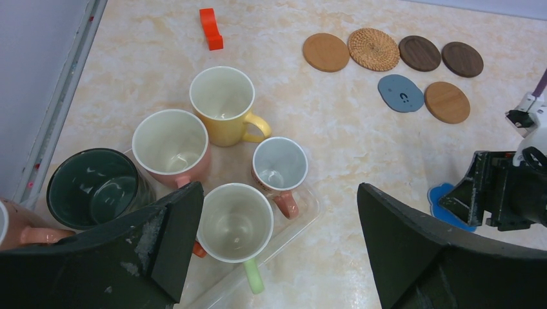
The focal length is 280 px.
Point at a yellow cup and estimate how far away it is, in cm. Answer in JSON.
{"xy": [221, 87], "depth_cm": 38.4}
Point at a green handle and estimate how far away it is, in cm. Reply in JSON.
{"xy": [249, 264], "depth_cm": 28.6}
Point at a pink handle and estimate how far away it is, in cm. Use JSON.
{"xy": [286, 203], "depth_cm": 34.0}
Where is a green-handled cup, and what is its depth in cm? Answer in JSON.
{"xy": [236, 222], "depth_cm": 38.7}
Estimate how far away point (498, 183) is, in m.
0.337
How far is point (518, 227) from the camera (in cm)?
35.1
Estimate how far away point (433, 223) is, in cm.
9.0
